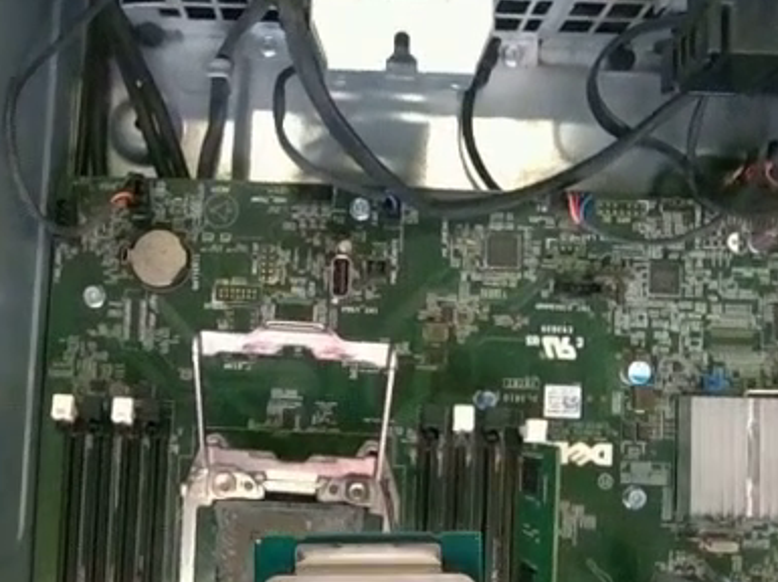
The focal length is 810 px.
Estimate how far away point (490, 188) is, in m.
0.292
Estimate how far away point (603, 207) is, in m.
0.288
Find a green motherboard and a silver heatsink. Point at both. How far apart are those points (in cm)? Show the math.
Green motherboard: at (578, 368), depth ≈ 28.4 cm
Silver heatsink: at (748, 449), depth ≈ 27.0 cm
Offset in the image plane ≈ 6.0 cm
Depth offset = 28.4 − 27.0 = 1.4 cm
Straight-line distance = √(offset in the image plane² + depth offset²) = √(6.0² + 1.4²) = 6.2 cm
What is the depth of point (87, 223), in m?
0.276
